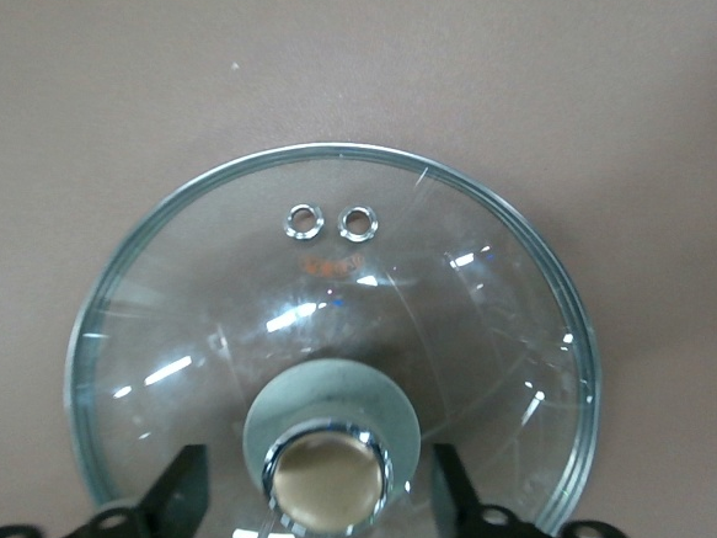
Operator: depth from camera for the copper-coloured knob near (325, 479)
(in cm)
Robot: 15.9cm
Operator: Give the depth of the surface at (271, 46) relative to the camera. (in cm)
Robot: 19.9cm
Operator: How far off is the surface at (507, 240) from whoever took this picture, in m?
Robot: 0.211m
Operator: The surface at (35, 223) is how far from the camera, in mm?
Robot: 206mm
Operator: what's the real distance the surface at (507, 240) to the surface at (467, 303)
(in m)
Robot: 0.033m
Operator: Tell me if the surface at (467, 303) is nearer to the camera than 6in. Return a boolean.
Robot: false
